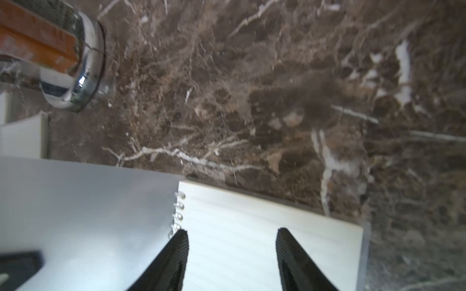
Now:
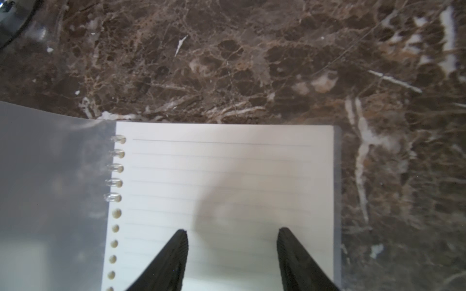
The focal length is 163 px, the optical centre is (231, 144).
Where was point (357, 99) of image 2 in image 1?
[321, 131]
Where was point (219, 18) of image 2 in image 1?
[213, 72]
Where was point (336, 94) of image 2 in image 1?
[303, 127]
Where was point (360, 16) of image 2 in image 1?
[322, 58]
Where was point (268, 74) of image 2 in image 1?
[250, 114]
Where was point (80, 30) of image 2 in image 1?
[126, 89]
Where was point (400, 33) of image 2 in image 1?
[357, 70]
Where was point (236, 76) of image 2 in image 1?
[227, 117]
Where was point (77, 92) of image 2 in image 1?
[127, 134]
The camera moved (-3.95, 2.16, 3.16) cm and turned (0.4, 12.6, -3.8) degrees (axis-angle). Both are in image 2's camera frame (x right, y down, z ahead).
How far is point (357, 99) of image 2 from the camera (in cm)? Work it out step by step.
Same point in image 1: (321, 131)
Lens distortion: small
With the camera's turn undone = (321, 131) rotated by (-0.4, -12.6, 3.8) degrees = (279, 138)
Shift in x = 279 - 357 = -78 px
Pixels from centre = 279 - 231 = 48 px
Depth = (focal length * move right - pixels from centre * move ahead) / shift = (163 * (-3.95) - 48 * 3.16) / (-78) = (-643.85 - 151.68) / (-78) = -795.53 / (-78) = 10.2 cm
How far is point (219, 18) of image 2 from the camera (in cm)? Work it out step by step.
Same point in image 1: (213, 72)
Lens distortion: small, but non-square pixels can throw off triangulation
Depth by eye ~ 12.5 cm
